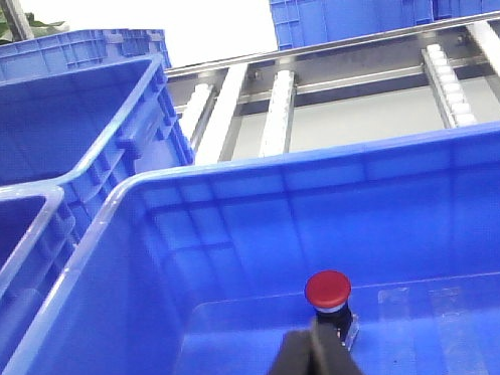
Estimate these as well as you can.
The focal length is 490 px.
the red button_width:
38 millimetres.
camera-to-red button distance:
408 millimetres.
